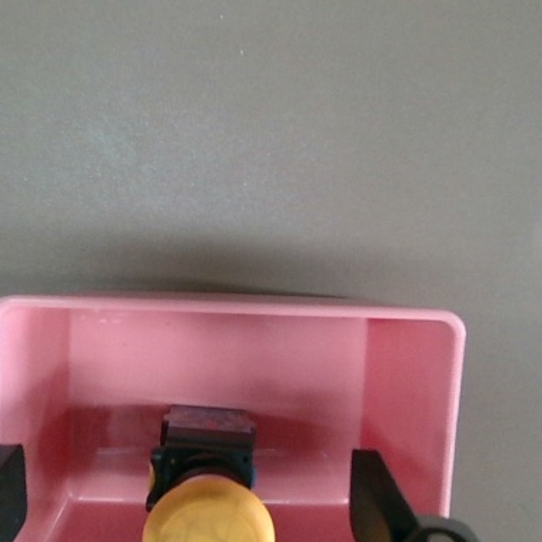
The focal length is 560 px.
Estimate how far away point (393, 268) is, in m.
0.239
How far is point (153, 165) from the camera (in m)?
0.229
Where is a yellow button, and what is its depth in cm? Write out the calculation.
Position in the image: (208, 531)
Edges: (143, 539), (273, 539)
Size in the image = 273 - 143 = 130 px
Actual size ≈ 3.8 cm
Distance from the camera = focal length * actual size / size in the image = 560 * 3.8 / 130 = 16.4 cm
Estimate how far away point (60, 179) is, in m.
0.227
